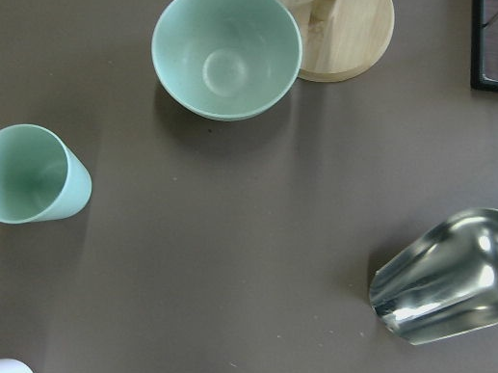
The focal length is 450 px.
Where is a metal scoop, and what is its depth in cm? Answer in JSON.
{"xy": [470, 275], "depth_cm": 39.2}
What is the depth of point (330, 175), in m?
0.435
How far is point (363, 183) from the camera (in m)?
0.434
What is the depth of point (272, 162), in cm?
43.6
